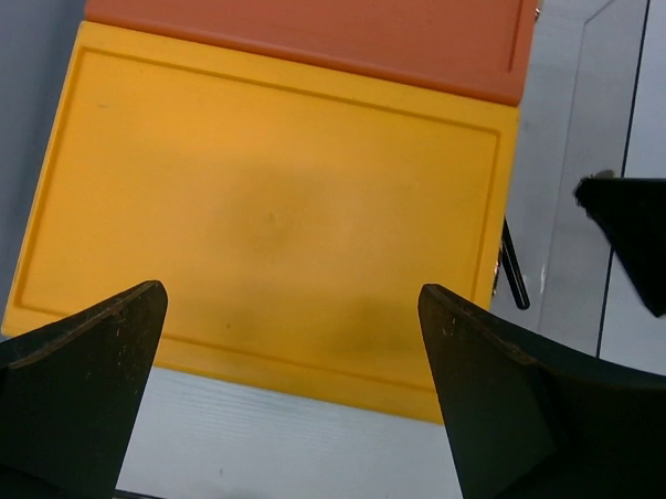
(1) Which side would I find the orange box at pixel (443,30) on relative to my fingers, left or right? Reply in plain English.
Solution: Easy: right.
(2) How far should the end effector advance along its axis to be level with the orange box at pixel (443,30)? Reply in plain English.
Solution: 14.4 cm along the approach axis.
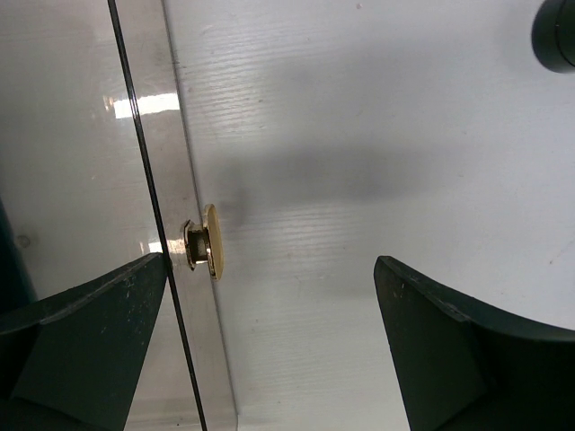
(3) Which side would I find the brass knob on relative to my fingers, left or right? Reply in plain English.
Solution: Easy: left.
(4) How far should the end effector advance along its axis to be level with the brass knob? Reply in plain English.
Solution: 2.0 cm along the approach axis.
